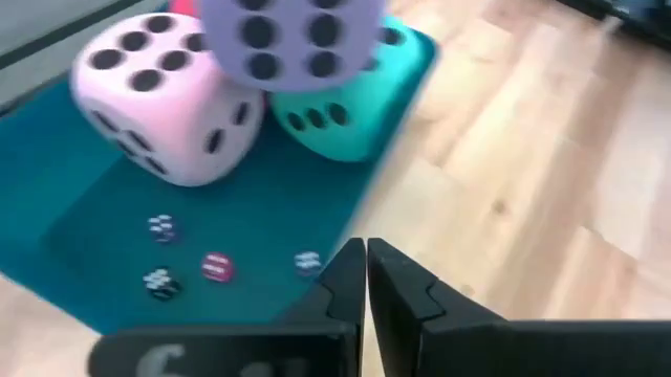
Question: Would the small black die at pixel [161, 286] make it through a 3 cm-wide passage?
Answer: yes

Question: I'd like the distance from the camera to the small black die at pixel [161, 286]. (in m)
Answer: 0.193 m

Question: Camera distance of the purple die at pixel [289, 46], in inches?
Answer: 6.0 in

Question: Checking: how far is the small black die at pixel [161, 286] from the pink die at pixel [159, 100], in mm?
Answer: 104 mm

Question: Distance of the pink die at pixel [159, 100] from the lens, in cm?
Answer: 17.2 cm

